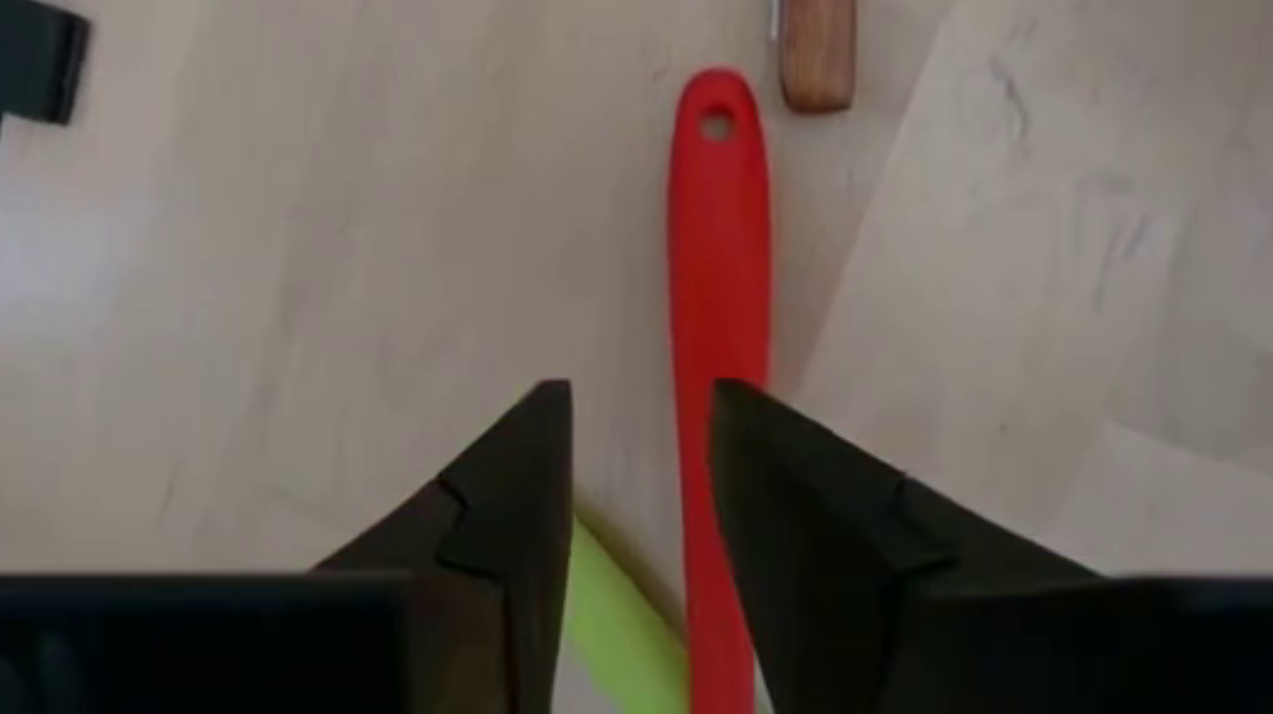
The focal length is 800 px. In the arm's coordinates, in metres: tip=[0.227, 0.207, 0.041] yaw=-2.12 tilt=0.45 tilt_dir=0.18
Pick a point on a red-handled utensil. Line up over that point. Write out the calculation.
Red-handled utensil: pixel (720, 295)
Spot straight below the gripper: (680, 375)
Offset right in the image ~ 0.008 m
Offset up in the image ~ 0.014 m
Image right, in the arm's axes = (cos(yaw), sin(yaw)) = (cos(-2.12), sin(-2.12)) = (-0.522, -0.853)
Image up, in the arm's axes = (-sin(yaw), cos(yaw)) = (0.853, -0.522)
Move = offset right * image right + offset up * image up = 0.008 * (-0.522, -0.853) + 0.014 * (0.853, -0.522) = (0.008, -0.014) m
New position = tip + move = (0.227, 0.207) + (0.008, -0.014) = (0.235, 0.193) m
Distance to move = sqrt(0.008**2 + (-0.014)**2) = 0.016 m
Lined up to begin with (within 0.02 m)? 0.016 < 0.02, so yes
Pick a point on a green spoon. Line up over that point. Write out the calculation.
Green spoon: pixel (616, 596)
Spot straight below the gripper: (680, 375)
Offset right in the image ~ -0.011 m
Offset up in the image ~ -0.041 m
Image right, in the arm's axes = (cos(yaw), sin(yaw)) = (cos(-2.12), sin(-2.12)) = (-0.522, -0.853)
Image up, in the arm's axes = (-sin(yaw), cos(yaw)) = (0.853, -0.522)
Move = offset right * image right + offset up * image up = -0.011 * (-0.522, -0.853) + (-0.041) * (0.853, -0.522) = (-0.029, 0.031) m
New position = tip + move = (0.227, 0.207) + (-0.029, 0.031) = (0.198, 0.238) m
Distance to move = sqrt((-0.029)**2 + 0.031**2) = 0.042 m
Lined up to begin with (within 0.02 m)? 0.042 >= 0.02, so no
